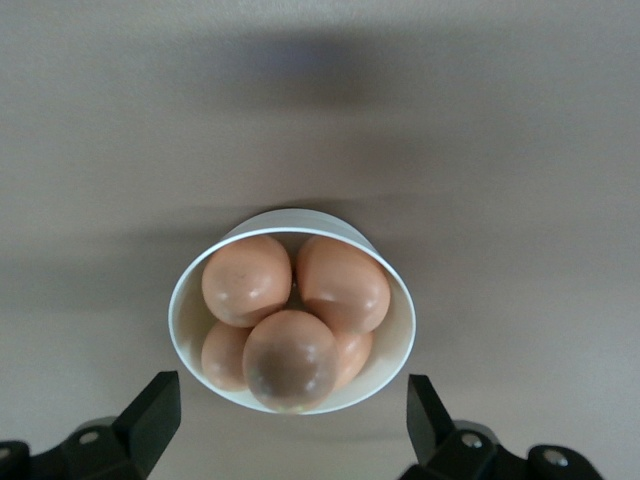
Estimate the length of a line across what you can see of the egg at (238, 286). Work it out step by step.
True size ≈ 4.3 cm
Edge pixels: (207, 306), (287, 255)
Size in the image = √((287 − 207)² + (306 − 255)²) = 95 px
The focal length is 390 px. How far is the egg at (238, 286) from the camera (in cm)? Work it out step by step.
Distance from the camera = focal length × true size / size in the image = 390 × 4.3 / 95 = 17.7 cm
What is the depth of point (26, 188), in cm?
19.9
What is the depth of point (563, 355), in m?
0.266
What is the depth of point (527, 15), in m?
0.166
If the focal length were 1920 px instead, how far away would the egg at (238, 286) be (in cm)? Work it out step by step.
Distance from the camera = focal length × true size / size in the image = 1920 × 4.3 / 95 = 86.9 cm
